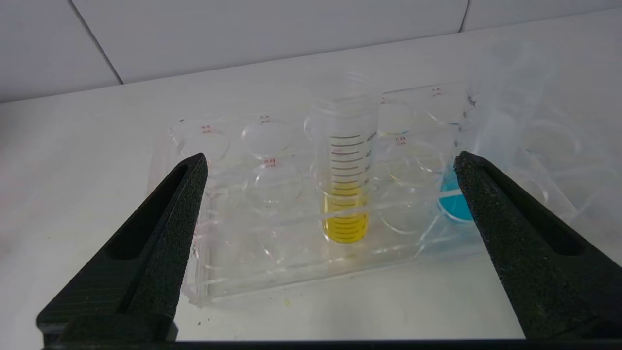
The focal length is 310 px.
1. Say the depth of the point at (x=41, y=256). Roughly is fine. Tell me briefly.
About 0.23 m.
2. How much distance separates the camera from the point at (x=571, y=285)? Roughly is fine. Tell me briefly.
Roughly 0.06 m.
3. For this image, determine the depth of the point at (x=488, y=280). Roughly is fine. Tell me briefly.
Depth: 0.20 m.
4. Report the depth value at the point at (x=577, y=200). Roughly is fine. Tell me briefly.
0.23 m or so.
